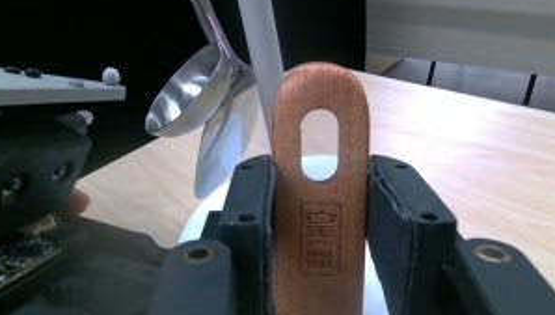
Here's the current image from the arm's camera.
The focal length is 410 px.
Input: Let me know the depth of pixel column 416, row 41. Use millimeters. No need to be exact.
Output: 1503
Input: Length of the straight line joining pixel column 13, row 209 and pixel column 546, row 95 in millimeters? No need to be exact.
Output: 1764
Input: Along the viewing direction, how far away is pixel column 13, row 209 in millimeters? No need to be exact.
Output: 136
